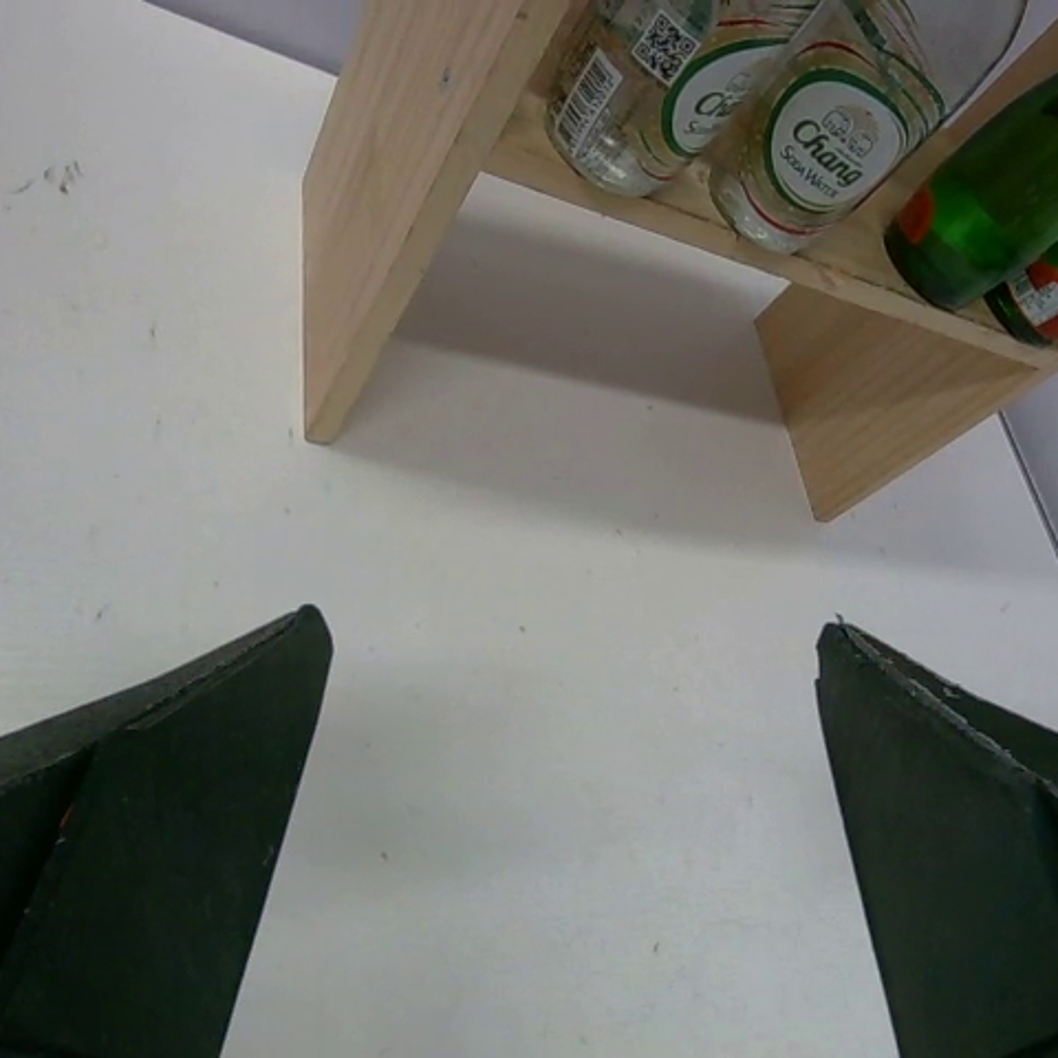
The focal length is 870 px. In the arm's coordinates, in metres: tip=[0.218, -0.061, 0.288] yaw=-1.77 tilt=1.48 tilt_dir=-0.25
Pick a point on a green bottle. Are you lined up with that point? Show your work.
Green bottle: pixel (1039, 166)
Where the gripper would land, going straight down: (239, 899)
Offset right in the image ~ 0.220 m
Offset up in the image ~ 0.285 m
Image right, in the arm's axes = (cos(yaw), sin(yaw)) = (cos(-1.77), sin(-1.77)) = (-0.198, -0.980)
Image up, in the arm's axes = (-sin(yaw), cos(yaw)) = (0.980, -0.198)
Move = offset right * image right + offset up * image up = 0.220 * (-0.198, -0.980) + 0.285 * (0.980, -0.198) = (0.236, -0.272) m
New position = tip + move = (0.218, -0.061) + (0.236, -0.272) = (0.454, -0.333) m
Length of the move = sqrt(0.236**2 + (-0.272)**2) = 0.360 m
Lined up (within 0.02 m)? 0.360 >= 0.02, so no
